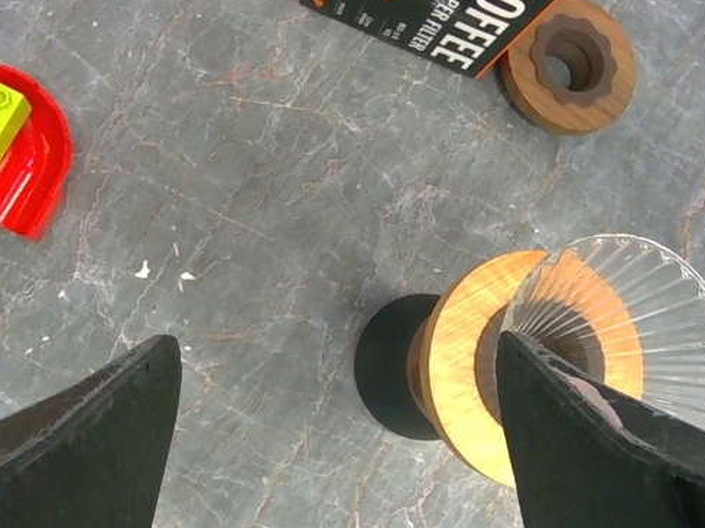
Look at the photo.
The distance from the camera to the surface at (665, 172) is 47 cm.
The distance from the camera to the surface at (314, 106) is 41 cm.
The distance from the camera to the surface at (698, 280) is 22 cm.
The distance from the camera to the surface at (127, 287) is 36 cm.
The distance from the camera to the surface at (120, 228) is 37 cm.
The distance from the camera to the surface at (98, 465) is 10 cm.
